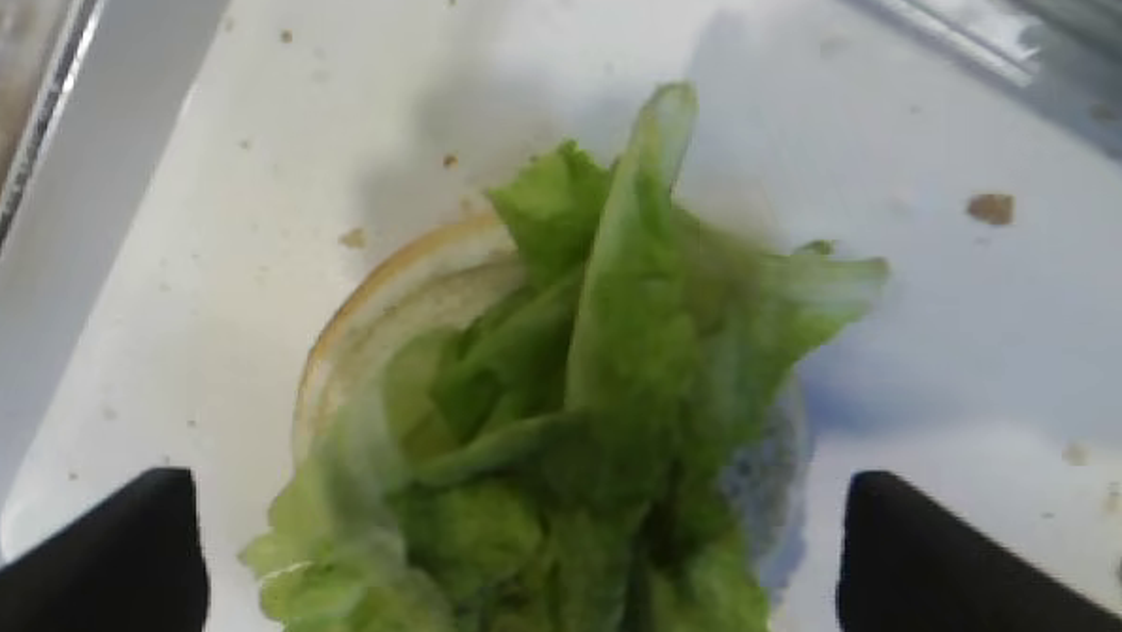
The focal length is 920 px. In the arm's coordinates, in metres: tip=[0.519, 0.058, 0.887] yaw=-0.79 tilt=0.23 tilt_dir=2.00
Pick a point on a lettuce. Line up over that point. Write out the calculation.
Lettuce: at (593, 485)
Going straight down, the gripper lands at: (543, 486)
Error right in the picture ≈ 0.007 m
Error up in the picture ≈ 0.001 m
Picture right, in the arm's axes = (cos(yaw), sin(yaw)) = (cos(-0.79), sin(-0.79)) = (0.704, -0.710)
Picture up, in the arm's axes = (-sin(yaw), cos(yaw)) = (0.710, 0.704)
Move = error right × picture right + error up × picture up = 0.007 × (0.704, -0.710) + 0.001 × (0.710, 0.704) = (0.006, -0.004) m
Target = tip + move = (0.519, 0.058) + (0.006, -0.004) = (0.525, 0.054) m
Distance to move = √(0.006² + (-0.004)²) = 0.007 m
Lined up before the move (within 0.02 m)? 0.007 < 0.02, so yes
